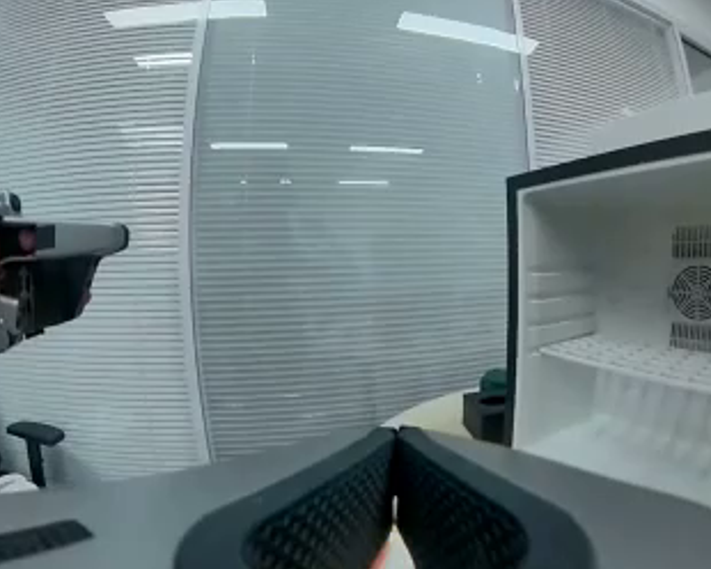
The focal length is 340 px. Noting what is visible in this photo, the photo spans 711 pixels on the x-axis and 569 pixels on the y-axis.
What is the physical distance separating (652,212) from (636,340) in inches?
8.57

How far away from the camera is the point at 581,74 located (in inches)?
42.06

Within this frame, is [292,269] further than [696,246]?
Yes

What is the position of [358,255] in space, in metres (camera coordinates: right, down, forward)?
(0.009, -0.085, 1.028)

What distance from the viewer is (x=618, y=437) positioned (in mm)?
461

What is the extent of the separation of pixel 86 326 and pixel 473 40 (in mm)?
1593

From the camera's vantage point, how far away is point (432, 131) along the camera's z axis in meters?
1.02

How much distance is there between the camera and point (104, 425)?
38.74 inches

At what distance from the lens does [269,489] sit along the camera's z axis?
7.3 cm

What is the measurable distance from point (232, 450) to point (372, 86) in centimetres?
122.3

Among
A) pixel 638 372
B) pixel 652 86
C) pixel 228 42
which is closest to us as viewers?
pixel 638 372

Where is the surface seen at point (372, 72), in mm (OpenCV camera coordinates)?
(41, -672, 986)

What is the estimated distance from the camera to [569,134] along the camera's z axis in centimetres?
107.3

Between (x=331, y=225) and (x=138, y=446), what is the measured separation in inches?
36.84

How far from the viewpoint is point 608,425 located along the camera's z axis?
1.624 ft

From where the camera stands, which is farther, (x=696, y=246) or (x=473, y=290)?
(x=473, y=290)

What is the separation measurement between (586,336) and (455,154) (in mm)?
734

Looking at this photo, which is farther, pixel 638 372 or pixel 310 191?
pixel 310 191

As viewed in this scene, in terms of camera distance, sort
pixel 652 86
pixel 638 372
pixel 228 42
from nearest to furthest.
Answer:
pixel 638 372
pixel 228 42
pixel 652 86

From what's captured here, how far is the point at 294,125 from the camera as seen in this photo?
0.98 meters

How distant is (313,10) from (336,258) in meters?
0.82

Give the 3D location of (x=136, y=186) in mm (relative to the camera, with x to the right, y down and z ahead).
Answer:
(-657, -278, 940)

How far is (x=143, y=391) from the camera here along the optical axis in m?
0.99
